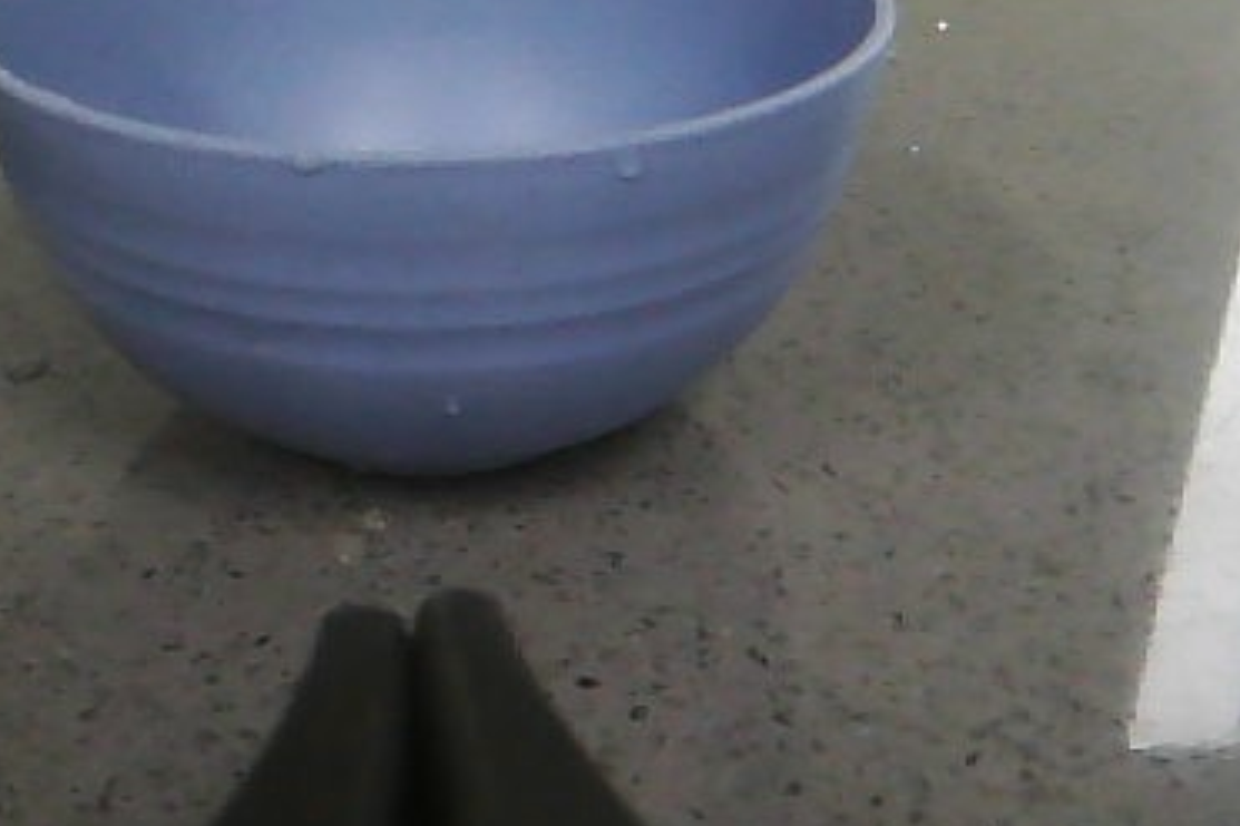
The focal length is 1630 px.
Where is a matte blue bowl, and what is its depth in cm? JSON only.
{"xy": [426, 175], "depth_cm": 19.6}
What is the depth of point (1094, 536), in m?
0.256
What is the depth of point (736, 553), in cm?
25.2
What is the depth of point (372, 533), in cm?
25.7
